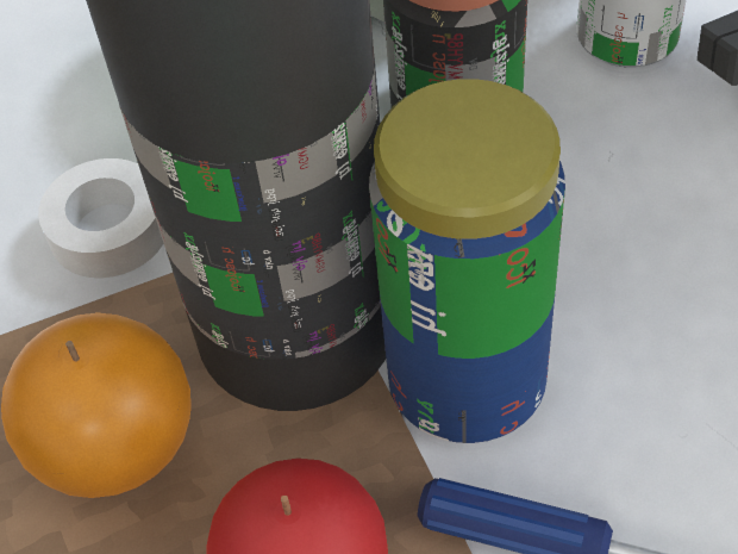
<question>How far into the scene is the spot at [368, 247], counting from the camera (cm)? Roughly is fine.</question>
<answer>roughly 46 cm</answer>
<question>I'd like the distance from the camera to the jar seen at [467, 255]. [cm] Roughly is fine.</question>
<answer>roughly 40 cm</answer>
<question>which is nearer, the spot at [101, 373] or the spot at [531, 26]</question>
<answer>the spot at [101, 373]</answer>
<question>Am I right that the screwdriver seen at [527, 527] is closer to the camera than the spot at [544, 86], or not?</question>
<answer>yes</answer>
<question>What's the range from the camera to the spot at [271, 166] (cm)? Roughly is fine.</question>
<answer>roughly 40 cm</answer>
<question>Please report the distance between the lens and the spot at [456, 195]. [cm] Roughly is fine.</question>
<answer>roughly 39 cm</answer>
<question>How far is the jar seen at [467, 255] away from the screwdriver seen at [527, 527] (cm)? Roughly is fine.</question>
<answer>roughly 12 cm</answer>
<question>How far off is the spot at [376, 33] from whoever took this picture (cm)? Roughly is fine.</question>
<answer>roughly 65 cm</answer>
